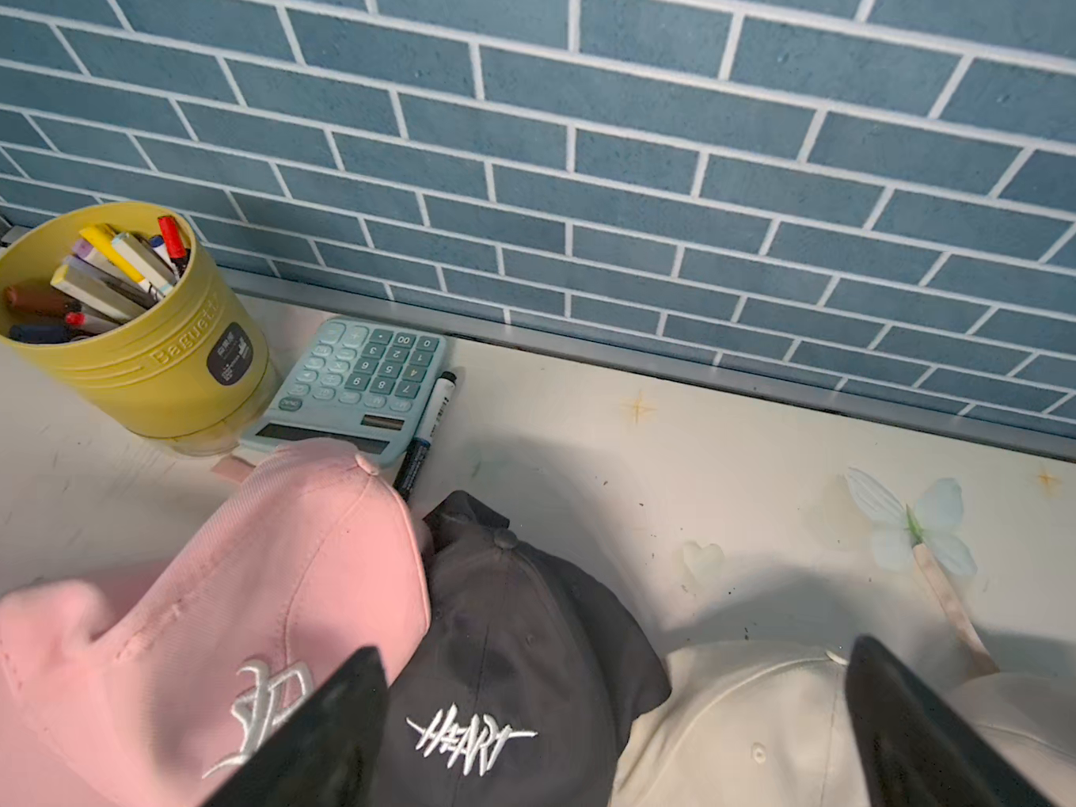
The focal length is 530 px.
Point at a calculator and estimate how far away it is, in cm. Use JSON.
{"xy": [354, 394], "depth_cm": 45.3}
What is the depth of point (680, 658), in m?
0.369
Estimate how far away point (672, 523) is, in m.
0.446
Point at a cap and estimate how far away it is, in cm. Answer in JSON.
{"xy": [528, 682], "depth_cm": 29.6}
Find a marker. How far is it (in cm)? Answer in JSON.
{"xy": [444, 385], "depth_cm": 47.6}
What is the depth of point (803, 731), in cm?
29.5
